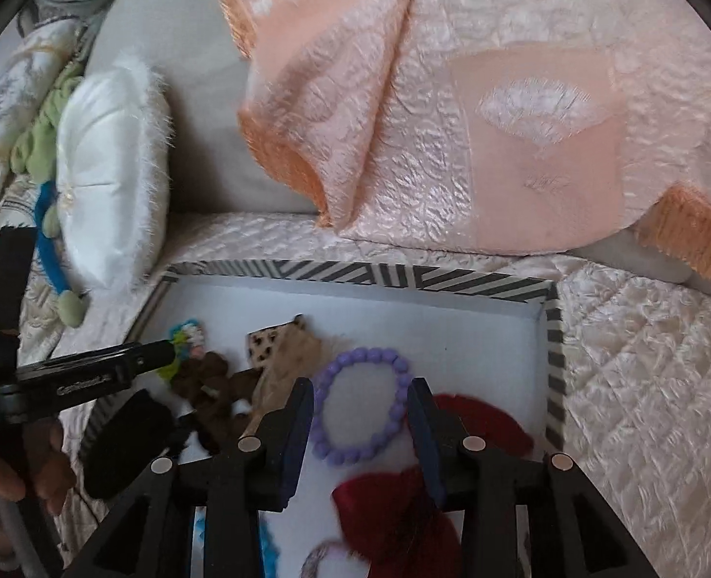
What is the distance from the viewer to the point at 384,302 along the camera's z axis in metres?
0.198

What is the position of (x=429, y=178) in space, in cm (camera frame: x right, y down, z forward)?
(5.3, -8.0, 20.3)

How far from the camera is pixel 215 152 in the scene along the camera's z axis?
334mm

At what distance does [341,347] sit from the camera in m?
0.189

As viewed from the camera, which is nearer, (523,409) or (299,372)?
(523,409)

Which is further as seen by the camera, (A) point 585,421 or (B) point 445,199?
(B) point 445,199

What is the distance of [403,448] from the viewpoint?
0.140 metres

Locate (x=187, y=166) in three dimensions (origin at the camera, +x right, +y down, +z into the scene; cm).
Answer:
(-24.1, -18.2, 36.3)

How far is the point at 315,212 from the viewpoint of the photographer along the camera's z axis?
0.335m

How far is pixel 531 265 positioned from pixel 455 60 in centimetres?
15.0

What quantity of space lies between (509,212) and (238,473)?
0.200 metres

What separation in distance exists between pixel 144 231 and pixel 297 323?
239 millimetres

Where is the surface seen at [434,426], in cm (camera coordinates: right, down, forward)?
(2.4, 4.2, 8.4)

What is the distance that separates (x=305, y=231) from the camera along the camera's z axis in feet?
1.023

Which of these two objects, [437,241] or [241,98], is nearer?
[437,241]

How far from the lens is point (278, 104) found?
19.1cm

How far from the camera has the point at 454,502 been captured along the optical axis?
0.199ft

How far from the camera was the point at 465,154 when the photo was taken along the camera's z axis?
17.4 cm

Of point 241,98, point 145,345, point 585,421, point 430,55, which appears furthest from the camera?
point 241,98

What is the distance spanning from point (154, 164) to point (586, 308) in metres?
0.424

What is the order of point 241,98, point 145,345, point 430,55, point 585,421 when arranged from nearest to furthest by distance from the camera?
point 585,421 < point 430,55 < point 145,345 < point 241,98

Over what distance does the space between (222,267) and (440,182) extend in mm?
188

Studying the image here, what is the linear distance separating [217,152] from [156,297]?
0.202 meters
